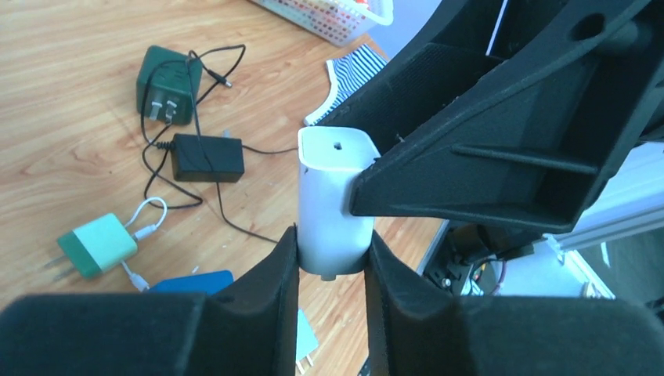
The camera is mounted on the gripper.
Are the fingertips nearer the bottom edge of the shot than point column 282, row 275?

No.

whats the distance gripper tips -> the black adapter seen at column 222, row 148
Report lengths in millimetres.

Approximately 271mm.

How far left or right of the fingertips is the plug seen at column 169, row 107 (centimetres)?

Left: 18.1cm.

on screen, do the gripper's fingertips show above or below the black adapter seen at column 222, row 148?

Below.

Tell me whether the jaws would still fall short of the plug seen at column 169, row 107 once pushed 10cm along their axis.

Yes.

